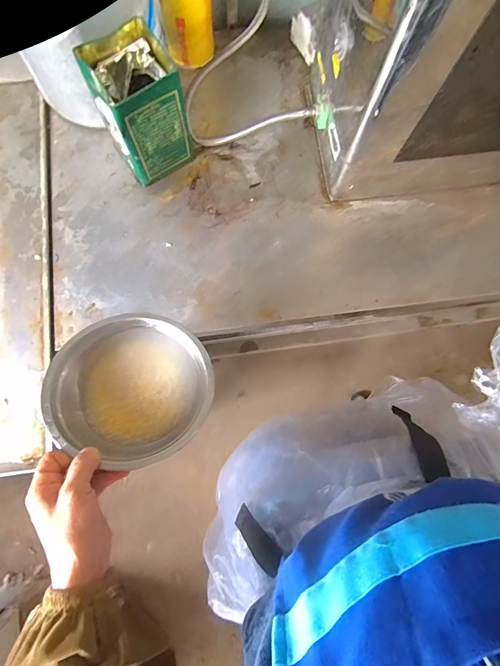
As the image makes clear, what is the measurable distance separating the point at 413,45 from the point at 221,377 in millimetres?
1134

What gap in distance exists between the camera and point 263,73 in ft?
2.179

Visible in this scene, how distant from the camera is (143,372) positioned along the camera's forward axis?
0.446 m

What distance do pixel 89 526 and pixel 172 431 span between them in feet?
0.467

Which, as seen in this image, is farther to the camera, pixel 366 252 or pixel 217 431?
pixel 217 431

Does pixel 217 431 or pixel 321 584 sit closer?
pixel 321 584

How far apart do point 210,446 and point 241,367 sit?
0.322 meters

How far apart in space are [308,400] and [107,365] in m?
0.977

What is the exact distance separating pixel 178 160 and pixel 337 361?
0.872m

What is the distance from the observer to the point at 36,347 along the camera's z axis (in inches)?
22.17

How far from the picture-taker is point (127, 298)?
0.576 metres

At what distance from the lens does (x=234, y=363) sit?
134.4 centimetres

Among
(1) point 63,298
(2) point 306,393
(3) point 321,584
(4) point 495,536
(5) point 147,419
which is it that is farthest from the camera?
(2) point 306,393

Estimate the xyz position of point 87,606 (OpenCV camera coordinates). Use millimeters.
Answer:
(-130, 219, 282)

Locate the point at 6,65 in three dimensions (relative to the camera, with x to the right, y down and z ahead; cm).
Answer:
(-43.8, -48.2, 63.6)

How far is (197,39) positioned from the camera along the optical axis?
0.608 metres

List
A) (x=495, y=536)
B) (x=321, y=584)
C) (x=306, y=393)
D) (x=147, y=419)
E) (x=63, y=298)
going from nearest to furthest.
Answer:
(x=495, y=536), (x=321, y=584), (x=147, y=419), (x=63, y=298), (x=306, y=393)

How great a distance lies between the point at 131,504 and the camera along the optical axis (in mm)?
1268

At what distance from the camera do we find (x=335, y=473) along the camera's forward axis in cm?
43.4

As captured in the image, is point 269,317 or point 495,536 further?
point 269,317

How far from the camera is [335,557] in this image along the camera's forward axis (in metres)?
0.255

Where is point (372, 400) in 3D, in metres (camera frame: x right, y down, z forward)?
(0.229, 0.127, 0.661)

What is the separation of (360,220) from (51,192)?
0.538 metres
